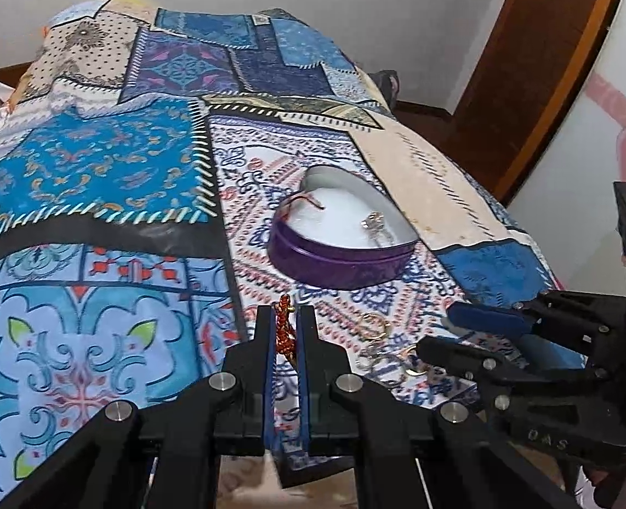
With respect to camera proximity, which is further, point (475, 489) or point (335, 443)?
point (335, 443)

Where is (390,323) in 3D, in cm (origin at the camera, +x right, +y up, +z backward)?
(5.1, -4.5, -21.5)

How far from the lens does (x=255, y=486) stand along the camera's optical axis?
0.13m

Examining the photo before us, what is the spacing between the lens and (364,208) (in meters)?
0.25

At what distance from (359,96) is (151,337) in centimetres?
64.6

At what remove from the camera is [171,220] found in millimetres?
223

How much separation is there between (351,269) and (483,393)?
11.1 cm

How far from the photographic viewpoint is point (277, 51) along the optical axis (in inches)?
26.89

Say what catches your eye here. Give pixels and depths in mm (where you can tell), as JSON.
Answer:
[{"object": "bed", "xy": [96, 164], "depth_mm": 234}, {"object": "red braided bracelet", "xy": [285, 326]}, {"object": "wooden door", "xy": [556, 16]}, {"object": "purple heart-shaped tin", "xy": [342, 257], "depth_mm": 203}]

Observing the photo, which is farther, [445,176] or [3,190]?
[445,176]

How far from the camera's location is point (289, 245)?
0.20 m

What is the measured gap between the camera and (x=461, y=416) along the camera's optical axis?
68 mm

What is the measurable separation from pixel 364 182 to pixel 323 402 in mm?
213

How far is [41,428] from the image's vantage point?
111mm

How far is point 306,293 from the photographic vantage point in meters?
0.21

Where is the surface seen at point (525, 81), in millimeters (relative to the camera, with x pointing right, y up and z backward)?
(1273, 970, -1493)

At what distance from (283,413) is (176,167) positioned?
21.4 cm

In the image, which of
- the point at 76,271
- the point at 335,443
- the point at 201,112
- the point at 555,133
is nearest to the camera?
the point at 335,443
